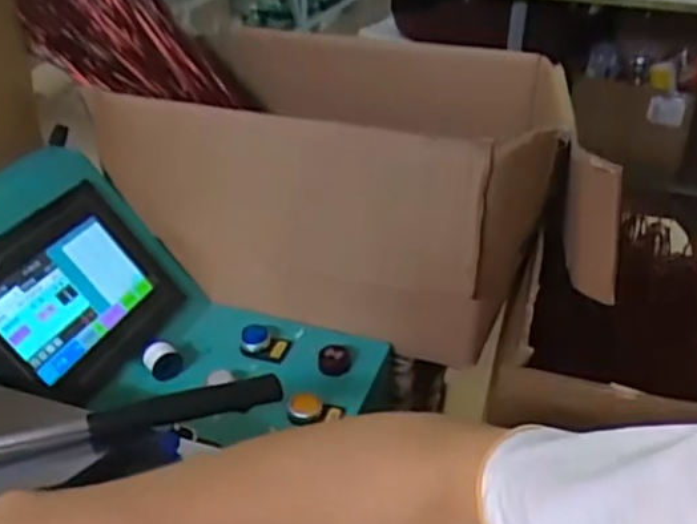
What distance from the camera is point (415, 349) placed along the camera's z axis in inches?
28.98

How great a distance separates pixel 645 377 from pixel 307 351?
0.39 metres

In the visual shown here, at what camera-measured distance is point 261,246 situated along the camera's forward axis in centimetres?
72.8

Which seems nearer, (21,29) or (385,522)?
(385,522)

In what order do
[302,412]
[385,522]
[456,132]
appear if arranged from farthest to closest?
[456,132] → [302,412] → [385,522]

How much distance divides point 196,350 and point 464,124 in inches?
16.46

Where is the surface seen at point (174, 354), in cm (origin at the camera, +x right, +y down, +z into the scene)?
(-15.4, 8.2, 68.0)

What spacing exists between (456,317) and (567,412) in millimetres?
166

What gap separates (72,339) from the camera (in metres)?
0.64

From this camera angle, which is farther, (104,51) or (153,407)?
(104,51)

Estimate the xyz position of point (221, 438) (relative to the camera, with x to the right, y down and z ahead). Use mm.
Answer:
(-103, 143, 621)

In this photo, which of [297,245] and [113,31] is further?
[113,31]

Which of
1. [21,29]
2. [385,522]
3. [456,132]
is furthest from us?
[456,132]

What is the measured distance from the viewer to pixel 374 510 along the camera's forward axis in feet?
1.18

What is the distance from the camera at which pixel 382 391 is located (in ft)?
2.54

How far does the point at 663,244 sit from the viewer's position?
2.991 feet

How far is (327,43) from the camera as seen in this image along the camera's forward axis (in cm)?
86.0

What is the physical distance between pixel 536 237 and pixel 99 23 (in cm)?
49.4

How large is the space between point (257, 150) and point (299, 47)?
265 mm

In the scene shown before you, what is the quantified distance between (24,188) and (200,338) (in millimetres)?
205

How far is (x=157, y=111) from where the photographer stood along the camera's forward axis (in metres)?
0.67

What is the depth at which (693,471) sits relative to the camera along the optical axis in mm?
284

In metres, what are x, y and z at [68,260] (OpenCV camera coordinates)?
(-0.246, -0.002, 0.677)
